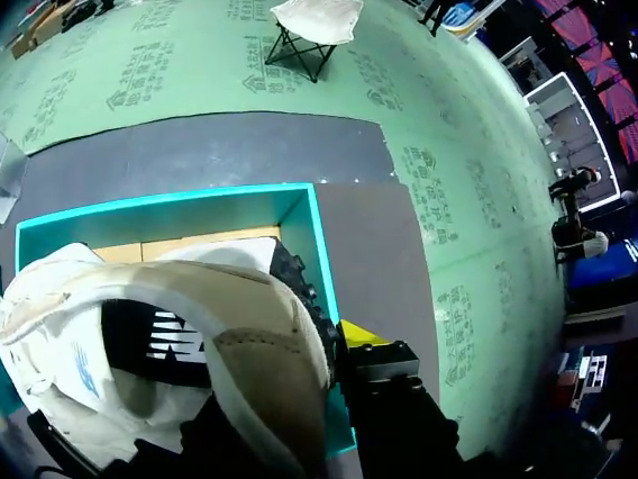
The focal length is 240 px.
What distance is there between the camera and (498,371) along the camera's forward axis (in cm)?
164.2

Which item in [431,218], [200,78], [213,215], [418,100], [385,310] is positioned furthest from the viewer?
[418,100]

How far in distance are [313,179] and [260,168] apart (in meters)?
0.31

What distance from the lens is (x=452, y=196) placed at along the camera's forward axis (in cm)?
174.3

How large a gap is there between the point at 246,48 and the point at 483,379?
350.1 cm

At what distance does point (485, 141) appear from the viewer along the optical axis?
2.35m

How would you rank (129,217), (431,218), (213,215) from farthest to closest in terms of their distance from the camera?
1. (431,218)
2. (213,215)
3. (129,217)

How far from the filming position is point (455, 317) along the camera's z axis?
4.904 feet

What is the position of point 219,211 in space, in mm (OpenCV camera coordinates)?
(-106, -29, 237)

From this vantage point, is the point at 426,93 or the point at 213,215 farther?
the point at 426,93

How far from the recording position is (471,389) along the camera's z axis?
1.46m

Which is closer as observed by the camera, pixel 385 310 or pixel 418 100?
pixel 385 310

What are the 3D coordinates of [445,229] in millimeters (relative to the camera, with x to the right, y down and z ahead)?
(952, -70, 1618)

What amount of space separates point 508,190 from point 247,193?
10.905 feet

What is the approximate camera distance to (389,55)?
198.4 cm

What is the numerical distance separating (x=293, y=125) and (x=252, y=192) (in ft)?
4.28

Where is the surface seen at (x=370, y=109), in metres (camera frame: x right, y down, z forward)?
(0.393, -0.996, 1.610)

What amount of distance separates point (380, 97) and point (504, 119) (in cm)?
344.5

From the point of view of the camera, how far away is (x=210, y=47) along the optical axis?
124.9 cm

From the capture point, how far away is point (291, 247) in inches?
11.82

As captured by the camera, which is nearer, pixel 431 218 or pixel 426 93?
pixel 431 218

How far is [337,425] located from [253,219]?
26.7cm

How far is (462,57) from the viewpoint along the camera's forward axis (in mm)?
3112
